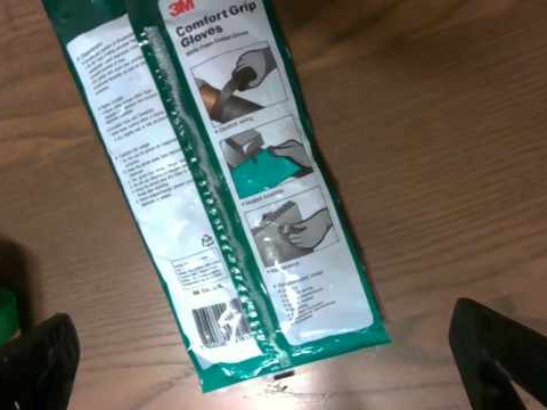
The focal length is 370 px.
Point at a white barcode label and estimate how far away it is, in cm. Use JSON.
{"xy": [223, 328], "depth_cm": 25.3}
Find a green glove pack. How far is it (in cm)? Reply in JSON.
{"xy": [180, 63], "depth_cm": 22.5}
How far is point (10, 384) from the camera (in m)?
0.072
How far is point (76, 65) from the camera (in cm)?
23.9
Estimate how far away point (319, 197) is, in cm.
23.1
